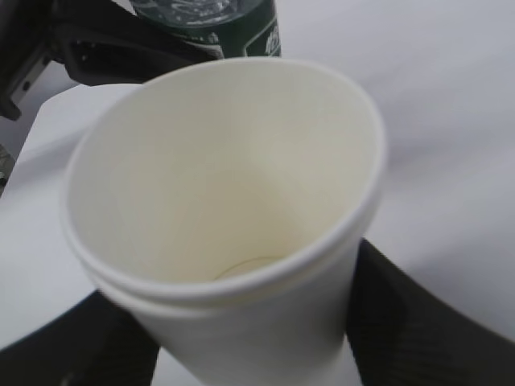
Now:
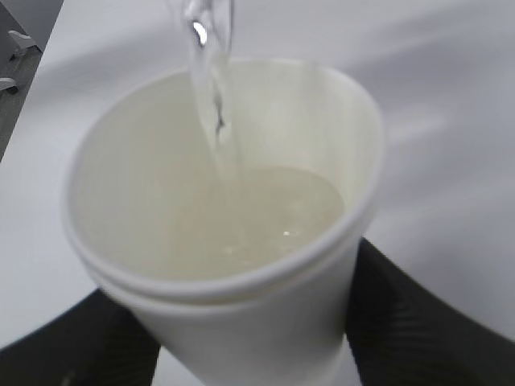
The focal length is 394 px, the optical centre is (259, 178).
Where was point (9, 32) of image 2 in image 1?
out of view
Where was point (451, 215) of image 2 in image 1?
[411, 183]
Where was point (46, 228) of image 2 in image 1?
[35, 276]
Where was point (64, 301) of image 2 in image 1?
hidden
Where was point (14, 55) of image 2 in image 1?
out of view
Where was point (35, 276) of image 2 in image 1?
[26, 317]
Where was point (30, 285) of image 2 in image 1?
[21, 326]
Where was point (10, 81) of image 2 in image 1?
out of view
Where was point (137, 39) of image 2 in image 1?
hidden
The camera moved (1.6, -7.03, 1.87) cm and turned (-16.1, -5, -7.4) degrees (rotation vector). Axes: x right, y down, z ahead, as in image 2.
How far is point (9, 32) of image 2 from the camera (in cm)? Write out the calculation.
Match in image 1: out of view, so can't triangulate
Depth ~ 265.8 cm
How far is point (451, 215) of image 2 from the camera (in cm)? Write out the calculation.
Match in image 1: (411, 183)
Lens distortion: small
Without the rotation = (411, 183) rotated by (16.1, 5, 7.4) degrees = (463, 92)
Parallax in y = 92 - 215 = -123 px
Pixels from centre = 92 - 178 = -86 px
Depth = (focal length * move down - pixels from centre * move ahead) / parallax = (394 * (-7.03) - (-86) * 1.87) / (-123) = (-2769.82 - (-160.82)) / (-123) = -2609 / (-123) = 21.2 cm
